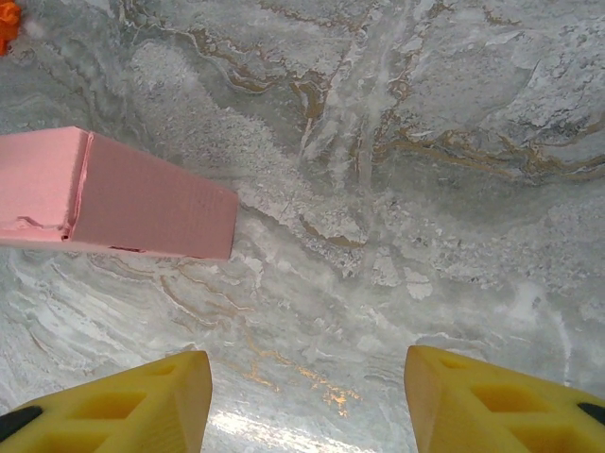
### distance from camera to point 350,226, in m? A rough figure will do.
0.20 m or so.

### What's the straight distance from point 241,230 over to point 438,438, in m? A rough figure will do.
About 0.17 m, straight-line.

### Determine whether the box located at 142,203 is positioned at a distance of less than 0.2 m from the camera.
Yes

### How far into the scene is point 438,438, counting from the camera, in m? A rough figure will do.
Somewhere near 0.07 m.

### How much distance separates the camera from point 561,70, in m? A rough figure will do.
Roughly 0.17 m.

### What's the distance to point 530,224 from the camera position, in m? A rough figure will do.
That's 0.16 m.

